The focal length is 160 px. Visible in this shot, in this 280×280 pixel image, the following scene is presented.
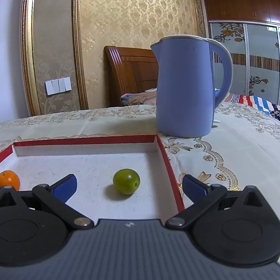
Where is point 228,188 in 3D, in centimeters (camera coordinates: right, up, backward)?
(12.8, -6.9, -19.9)

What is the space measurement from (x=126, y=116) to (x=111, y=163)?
10.53 inches

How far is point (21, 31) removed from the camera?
0.57 meters

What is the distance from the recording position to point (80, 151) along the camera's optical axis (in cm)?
29.3

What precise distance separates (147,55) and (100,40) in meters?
0.50

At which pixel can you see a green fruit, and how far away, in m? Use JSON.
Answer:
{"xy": [126, 181], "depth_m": 0.191}

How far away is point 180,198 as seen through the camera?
0.504 ft

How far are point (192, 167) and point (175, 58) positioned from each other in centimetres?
22.7

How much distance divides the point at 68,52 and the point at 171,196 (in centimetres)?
105.6

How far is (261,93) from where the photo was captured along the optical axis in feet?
8.22

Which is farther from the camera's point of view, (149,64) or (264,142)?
(149,64)

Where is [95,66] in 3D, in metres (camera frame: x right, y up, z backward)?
(-0.328, 0.553, -1.085)

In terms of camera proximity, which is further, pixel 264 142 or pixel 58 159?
pixel 264 142

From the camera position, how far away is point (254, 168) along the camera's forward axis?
0.23 meters

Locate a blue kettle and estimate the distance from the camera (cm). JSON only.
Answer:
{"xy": [185, 85], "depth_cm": 32.2}

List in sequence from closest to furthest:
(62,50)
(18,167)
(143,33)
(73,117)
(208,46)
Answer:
(18,167), (208,46), (73,117), (62,50), (143,33)

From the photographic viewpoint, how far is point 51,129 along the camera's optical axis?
1.411 feet

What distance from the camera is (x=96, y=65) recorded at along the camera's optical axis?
1.09m

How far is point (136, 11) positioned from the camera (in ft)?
3.93
